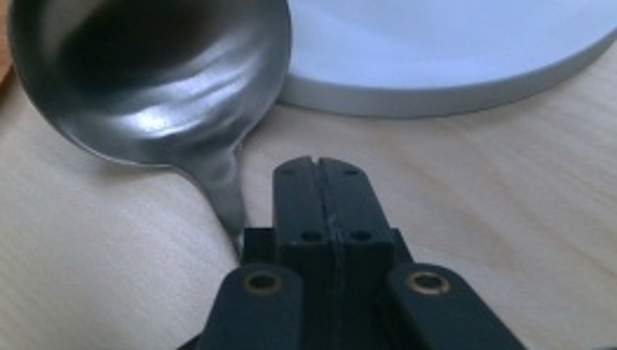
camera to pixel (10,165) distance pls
About 144 mm.

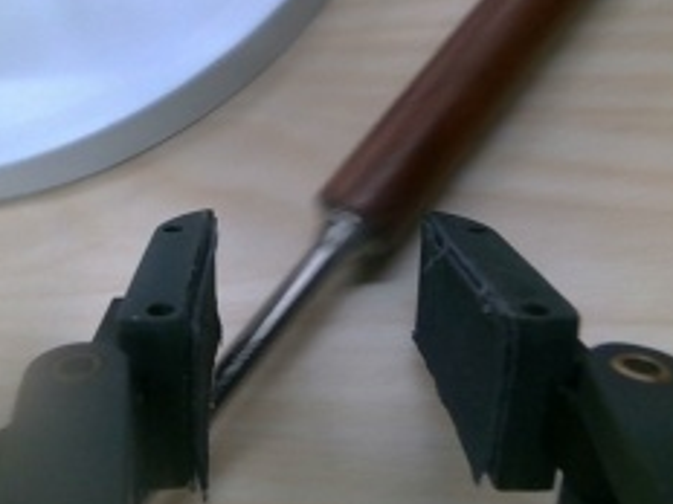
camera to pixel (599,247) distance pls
About 123 mm.

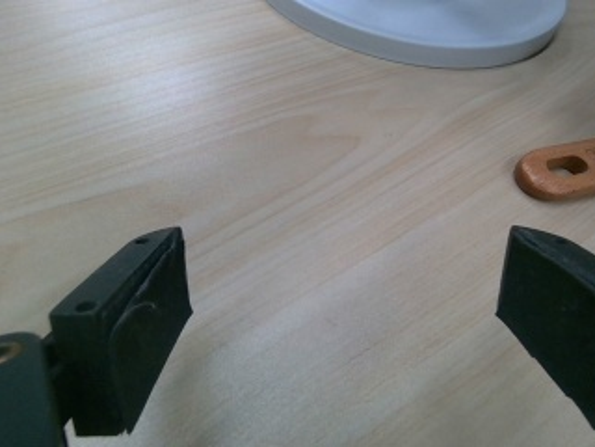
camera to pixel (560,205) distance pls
About 164 mm.

